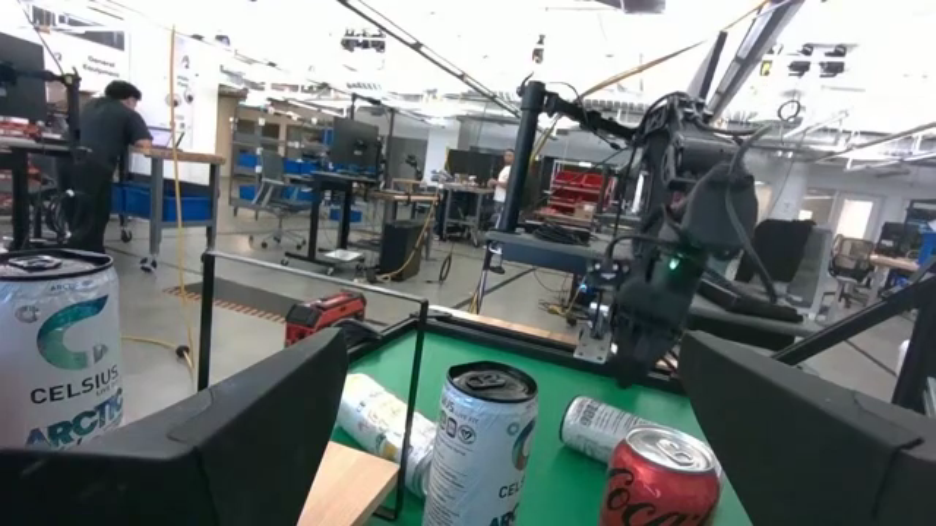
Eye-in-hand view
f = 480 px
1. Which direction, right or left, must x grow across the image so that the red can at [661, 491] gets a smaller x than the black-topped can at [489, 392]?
left
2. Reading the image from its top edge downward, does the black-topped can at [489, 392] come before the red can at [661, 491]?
yes
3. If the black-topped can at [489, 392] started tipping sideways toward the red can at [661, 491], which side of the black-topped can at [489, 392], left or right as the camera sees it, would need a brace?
right
